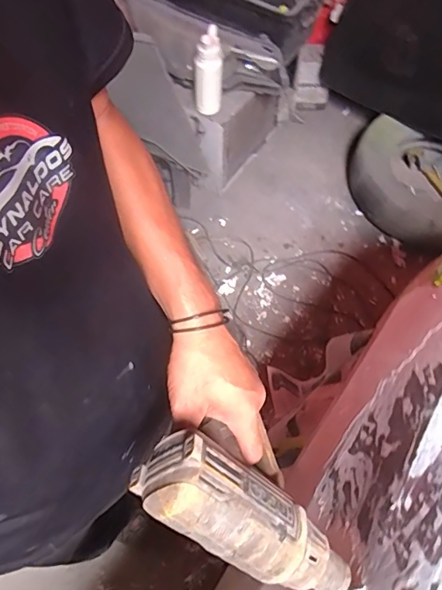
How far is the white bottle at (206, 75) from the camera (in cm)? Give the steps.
Edge pixels: (210, 24), (210, 116)
Actual span ≈ 28.5 cm
Apparent span = 116 - 24 = 92 px
Focal length ≈ 450 px
Distance = focal length · actual span / apparent span = 450 · 28.5 / 92 = 139.4 cm
